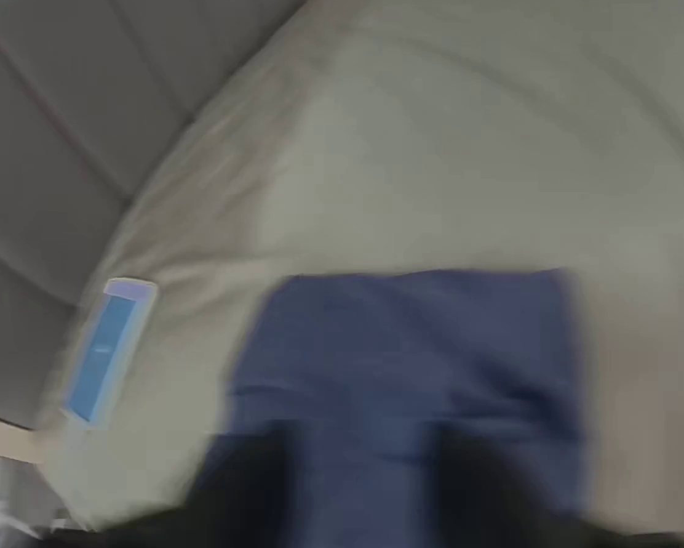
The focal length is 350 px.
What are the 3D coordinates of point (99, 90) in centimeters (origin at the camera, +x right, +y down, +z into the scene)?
(-30.5, -22.6, 33.0)

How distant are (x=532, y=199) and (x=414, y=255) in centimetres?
11.3

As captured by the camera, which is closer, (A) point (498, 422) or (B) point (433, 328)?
(A) point (498, 422)

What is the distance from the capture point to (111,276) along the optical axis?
34.6 centimetres

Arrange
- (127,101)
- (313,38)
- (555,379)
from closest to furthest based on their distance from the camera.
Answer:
(555,379), (127,101), (313,38)

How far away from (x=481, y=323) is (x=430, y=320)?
33 mm

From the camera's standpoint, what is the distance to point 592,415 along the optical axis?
17.4 cm

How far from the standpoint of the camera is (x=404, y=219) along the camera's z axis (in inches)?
11.02

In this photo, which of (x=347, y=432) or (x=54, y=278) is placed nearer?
(x=347, y=432)

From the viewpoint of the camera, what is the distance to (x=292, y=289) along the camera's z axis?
0.877 feet

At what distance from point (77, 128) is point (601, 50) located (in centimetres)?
69.2

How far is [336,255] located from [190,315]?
0.454ft

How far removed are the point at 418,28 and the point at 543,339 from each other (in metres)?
0.49

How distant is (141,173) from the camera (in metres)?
0.42

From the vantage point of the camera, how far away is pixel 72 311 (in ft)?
1.12

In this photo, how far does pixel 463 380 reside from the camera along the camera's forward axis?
0.20 m

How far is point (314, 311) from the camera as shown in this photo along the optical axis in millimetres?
251

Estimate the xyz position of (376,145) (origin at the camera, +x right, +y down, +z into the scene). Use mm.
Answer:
(33, -127, 330)

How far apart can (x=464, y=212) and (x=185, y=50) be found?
495 millimetres

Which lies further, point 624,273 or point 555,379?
point 624,273

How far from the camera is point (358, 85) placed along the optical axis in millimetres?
393

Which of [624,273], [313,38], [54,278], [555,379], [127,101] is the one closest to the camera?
[555,379]

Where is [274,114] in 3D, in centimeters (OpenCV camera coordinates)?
(-8.8, -20.2, 40.9)
